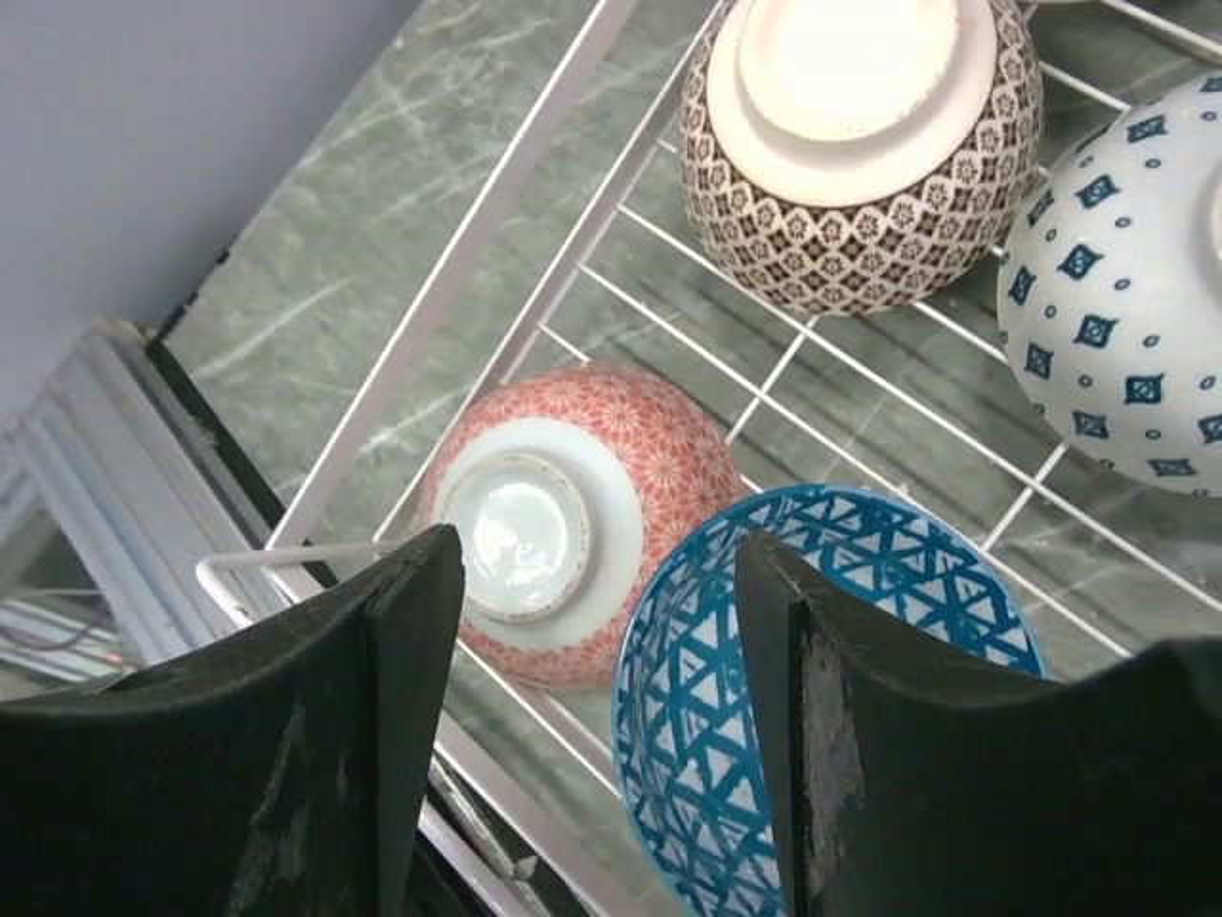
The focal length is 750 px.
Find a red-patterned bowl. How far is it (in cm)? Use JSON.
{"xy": [569, 478], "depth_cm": 21.7}
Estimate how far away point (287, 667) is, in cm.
7.6
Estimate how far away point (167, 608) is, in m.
0.383
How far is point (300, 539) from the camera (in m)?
0.241
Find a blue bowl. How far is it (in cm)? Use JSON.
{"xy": [690, 772], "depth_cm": 19.5}
